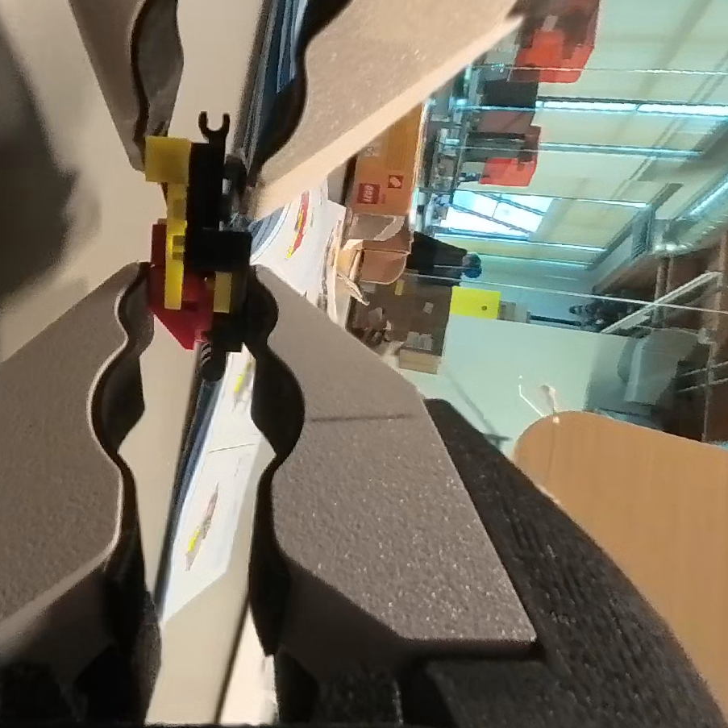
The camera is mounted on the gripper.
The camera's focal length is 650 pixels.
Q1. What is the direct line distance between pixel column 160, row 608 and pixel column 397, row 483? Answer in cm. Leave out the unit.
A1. 17.8

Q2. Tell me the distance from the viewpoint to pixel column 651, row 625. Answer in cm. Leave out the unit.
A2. 7.6

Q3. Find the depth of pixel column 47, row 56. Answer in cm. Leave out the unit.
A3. 10.9

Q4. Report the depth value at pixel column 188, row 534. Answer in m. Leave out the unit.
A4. 0.242

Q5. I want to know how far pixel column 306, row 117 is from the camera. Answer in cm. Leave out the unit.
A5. 9.7

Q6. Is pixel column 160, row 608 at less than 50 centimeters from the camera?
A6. Yes

